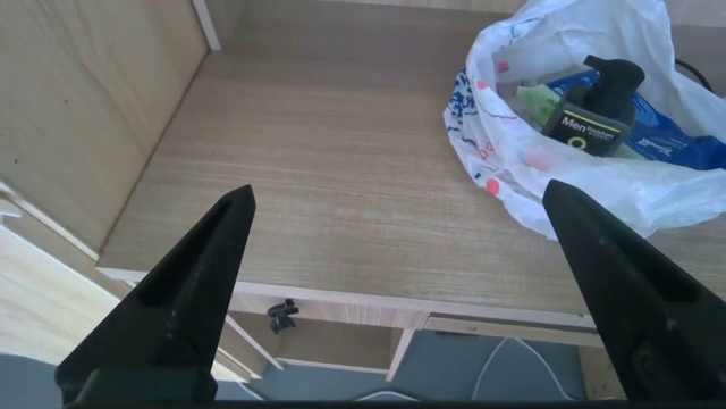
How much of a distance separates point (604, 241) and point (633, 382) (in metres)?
0.03

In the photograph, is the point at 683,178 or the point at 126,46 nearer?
the point at 683,178

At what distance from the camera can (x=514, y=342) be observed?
1025 mm

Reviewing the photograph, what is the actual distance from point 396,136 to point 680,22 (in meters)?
0.51

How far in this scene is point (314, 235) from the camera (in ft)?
1.18

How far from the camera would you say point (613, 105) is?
12.39 inches

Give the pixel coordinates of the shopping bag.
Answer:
[498,170]

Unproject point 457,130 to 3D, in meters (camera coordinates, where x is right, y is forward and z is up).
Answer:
(0.104, 0.410, 0.089)

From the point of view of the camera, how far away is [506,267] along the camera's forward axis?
0.35m

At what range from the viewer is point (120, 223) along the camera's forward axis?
1.192 feet

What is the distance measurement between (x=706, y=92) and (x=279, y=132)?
446 mm

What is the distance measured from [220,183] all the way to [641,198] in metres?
0.38

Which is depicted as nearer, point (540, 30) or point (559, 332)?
point (559, 332)

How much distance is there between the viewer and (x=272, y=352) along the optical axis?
816 millimetres

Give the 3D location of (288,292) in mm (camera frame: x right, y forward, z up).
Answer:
(-67, 345, -74)

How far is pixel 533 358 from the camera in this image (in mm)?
995

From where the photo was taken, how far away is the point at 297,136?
426 millimetres

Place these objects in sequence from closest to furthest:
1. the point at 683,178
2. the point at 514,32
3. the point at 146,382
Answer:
1. the point at 146,382
2. the point at 683,178
3. the point at 514,32
